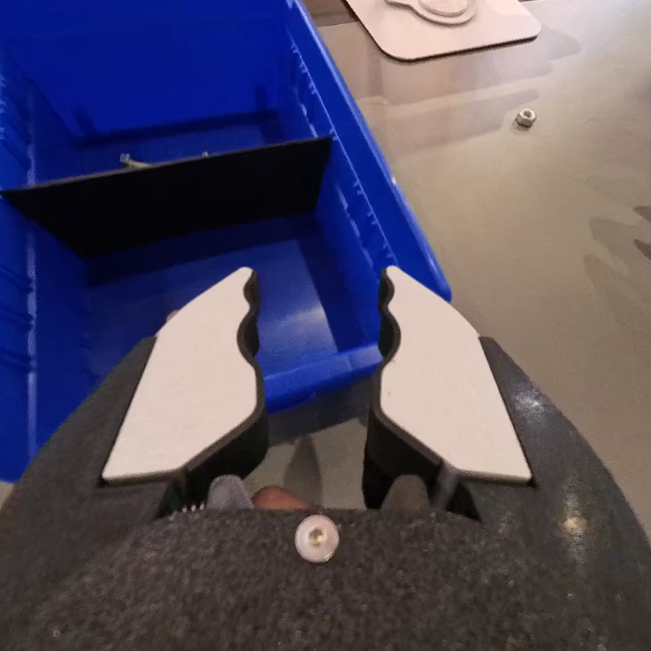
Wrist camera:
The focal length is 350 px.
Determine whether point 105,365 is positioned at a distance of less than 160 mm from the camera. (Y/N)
N
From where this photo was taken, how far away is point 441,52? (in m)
0.376 m
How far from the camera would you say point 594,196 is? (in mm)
326 mm
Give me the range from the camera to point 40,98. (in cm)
24.9 cm
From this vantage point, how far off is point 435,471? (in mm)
66 mm
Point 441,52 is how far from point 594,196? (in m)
0.233 m
